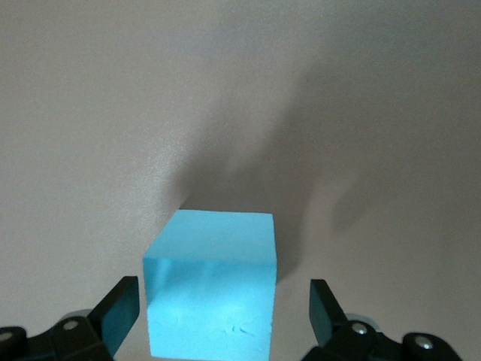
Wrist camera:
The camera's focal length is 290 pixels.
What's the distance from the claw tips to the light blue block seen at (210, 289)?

1.3 in.

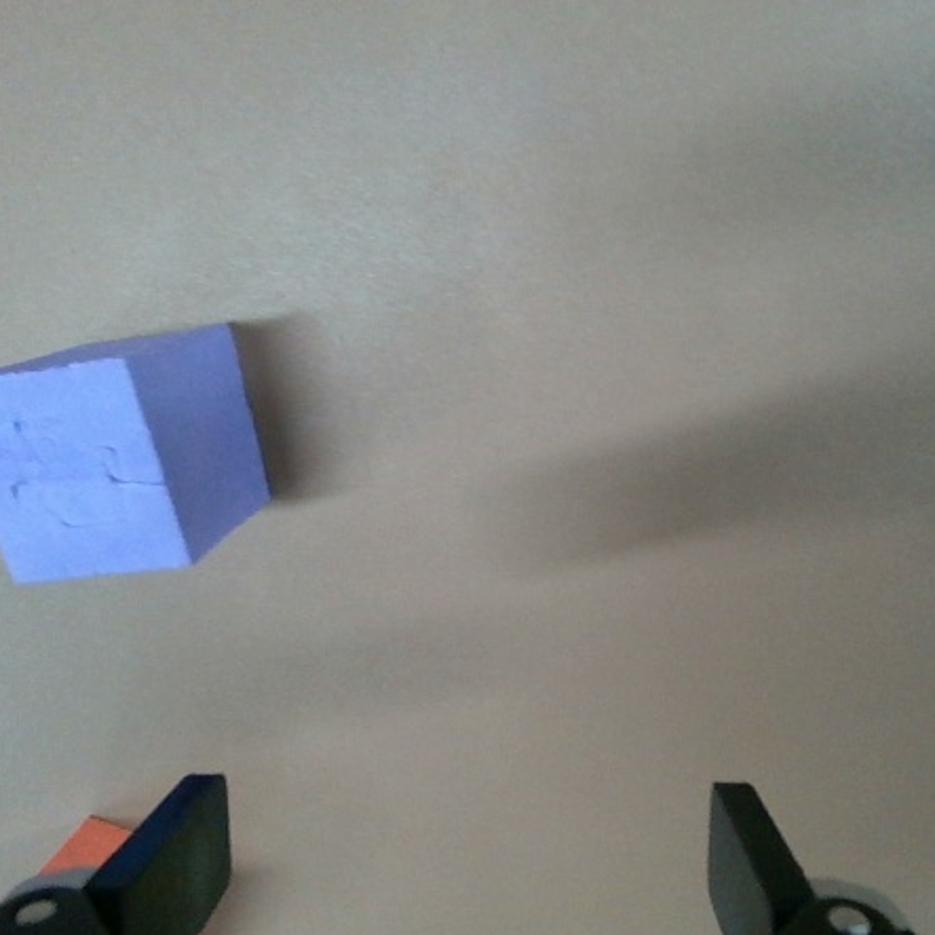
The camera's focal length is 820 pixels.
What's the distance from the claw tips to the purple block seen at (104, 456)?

5.7 in.

